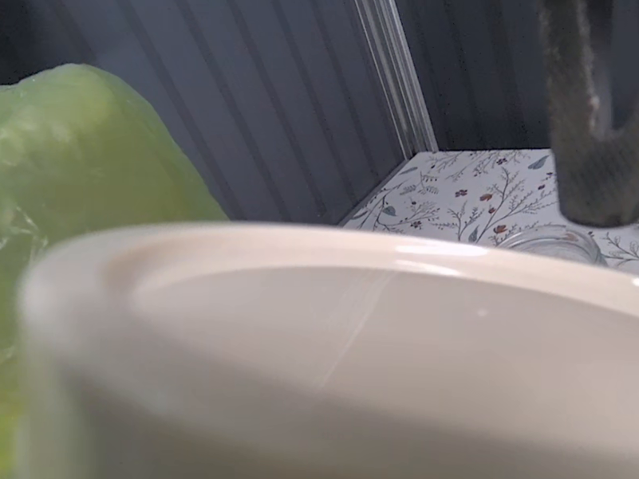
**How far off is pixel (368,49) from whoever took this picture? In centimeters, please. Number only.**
78.7

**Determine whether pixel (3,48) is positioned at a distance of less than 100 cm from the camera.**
Yes

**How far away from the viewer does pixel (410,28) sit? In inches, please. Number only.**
29.9

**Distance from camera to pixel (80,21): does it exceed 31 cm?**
Yes

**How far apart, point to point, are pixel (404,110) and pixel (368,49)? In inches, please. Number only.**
3.6

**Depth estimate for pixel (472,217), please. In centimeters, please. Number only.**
60.2

